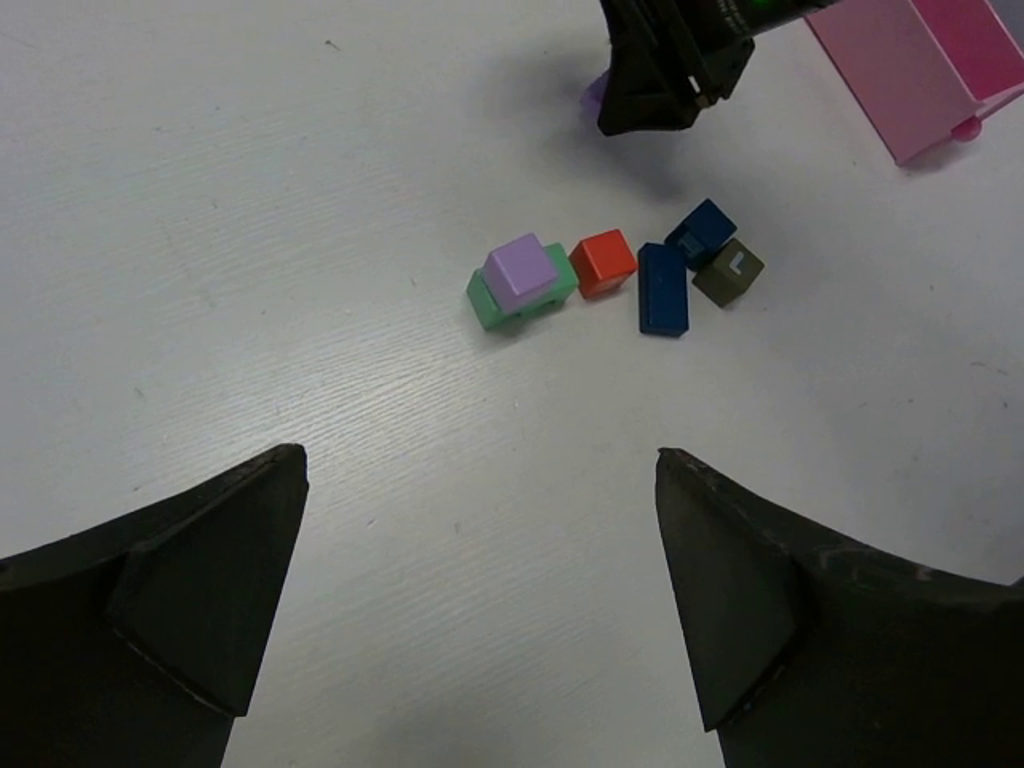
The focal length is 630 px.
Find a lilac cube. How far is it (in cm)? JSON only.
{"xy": [520, 272], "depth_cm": 34.2}
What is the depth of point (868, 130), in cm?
50.9
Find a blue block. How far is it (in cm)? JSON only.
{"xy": [663, 268], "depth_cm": 41.7}
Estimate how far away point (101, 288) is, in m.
0.349
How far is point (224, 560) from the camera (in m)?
0.107
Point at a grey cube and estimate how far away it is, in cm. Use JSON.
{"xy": [724, 280], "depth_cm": 41.5}
